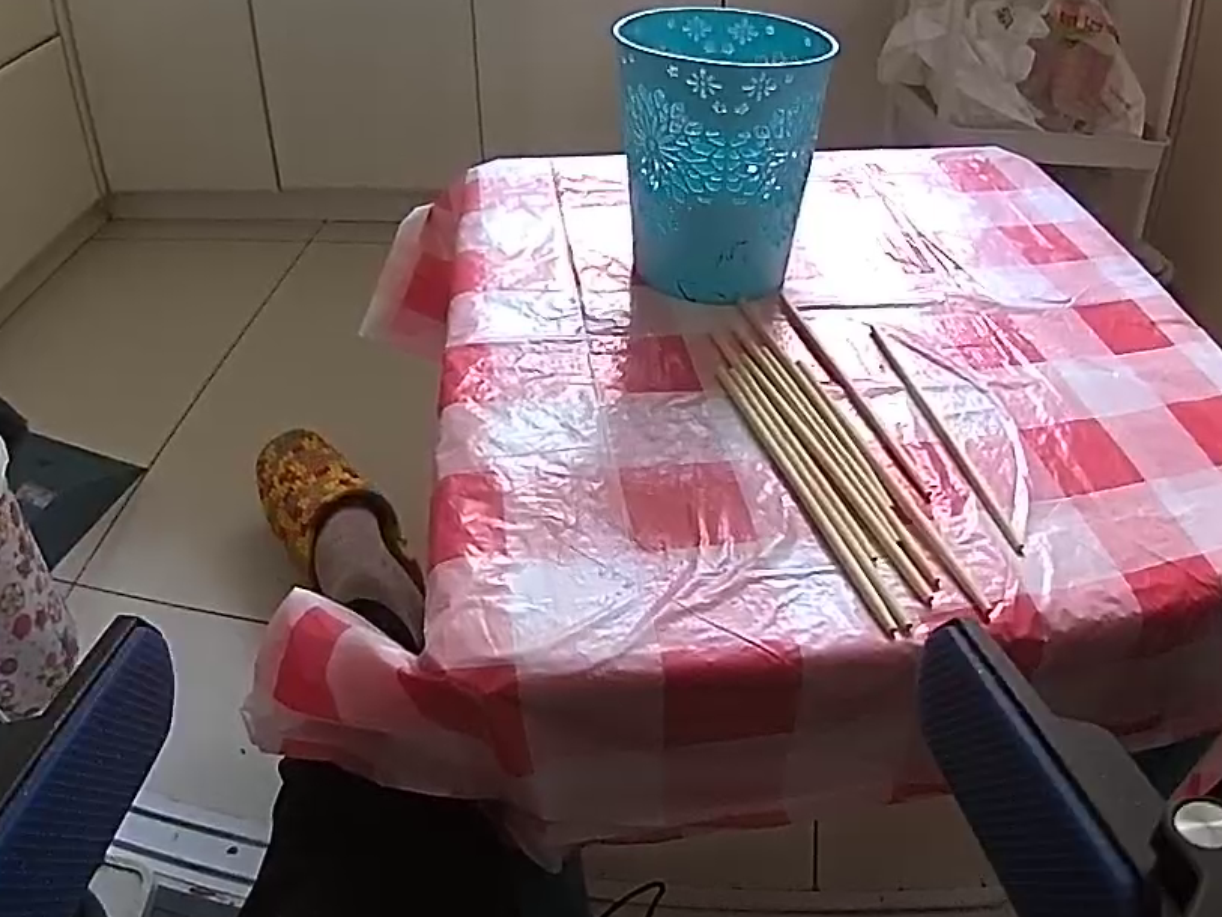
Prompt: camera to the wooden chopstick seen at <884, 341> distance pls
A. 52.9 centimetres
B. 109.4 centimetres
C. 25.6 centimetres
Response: A

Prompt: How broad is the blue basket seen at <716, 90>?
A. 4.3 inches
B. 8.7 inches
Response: A

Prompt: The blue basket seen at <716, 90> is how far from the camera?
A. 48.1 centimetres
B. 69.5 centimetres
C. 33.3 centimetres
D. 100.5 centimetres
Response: A

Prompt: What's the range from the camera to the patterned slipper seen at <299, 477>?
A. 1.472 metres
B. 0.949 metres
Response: B

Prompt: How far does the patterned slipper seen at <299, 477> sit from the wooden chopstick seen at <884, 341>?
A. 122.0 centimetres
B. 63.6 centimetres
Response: B

